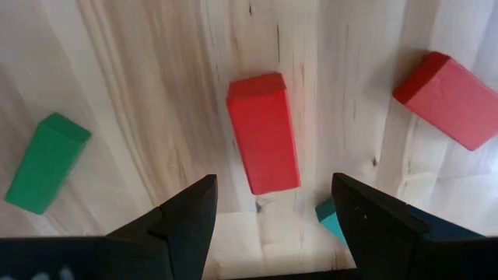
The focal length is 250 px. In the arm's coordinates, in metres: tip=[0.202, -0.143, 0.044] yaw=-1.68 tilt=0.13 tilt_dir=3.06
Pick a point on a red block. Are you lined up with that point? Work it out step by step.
Red block: pixel (263, 133)
Where the gripper would land: (273, 150)
Error right in the image: about -0.005 m
Error up in the image: about 0.010 m
Image right, in the arm's axes = (cos(yaw), sin(yaw)) = (cos(-1.68), sin(-1.68)) = (-0.109, -0.994)
Image up, in the arm's axes = (-sin(yaw), cos(yaw)) = (0.994, -0.109)
Move = error right * image right + error up * image up = -0.005 * (-0.109, -0.994) + 0.010 * (0.994, -0.109) = (0.010, 0.004) m
New position = tip + move = (0.202, -0.143) + (0.010, 0.004) = (0.212, -0.139) m
Length of the move = sqrt(0.010^2 + 0.004^2) = 0.011 m
Lined up (within 0.02 m)? 0.011 < 0.02, so yes
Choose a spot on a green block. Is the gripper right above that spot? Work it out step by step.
Green block: pixel (47, 162)
Where the gripper would land: (273, 150)
Error right in the image: about -0.142 m
Error up in the image: about -0.020 m
Image right, in the arm's axes = (cos(yaw), sin(yaw)) = (cos(-1.68), sin(-1.68)) = (-0.109, -0.994)
Image up, in the arm's axes = (-sin(yaw), cos(yaw)) = (0.994, -0.109)
Move = error right * image right + error up * image up = -0.142 * (-0.109, -0.994) + (-0.020) * (0.994, -0.109) = (-0.004, 0.143) m
New position = tip + move = (0.202, -0.143) + (-0.004, 0.143) = (0.198, 0.000) m
Length of the move = sqrt((-0.004)^2 + 0.143^2) = 0.143 m
Lined up (within 0.02 m)? 0.143 >= 0.02, so no
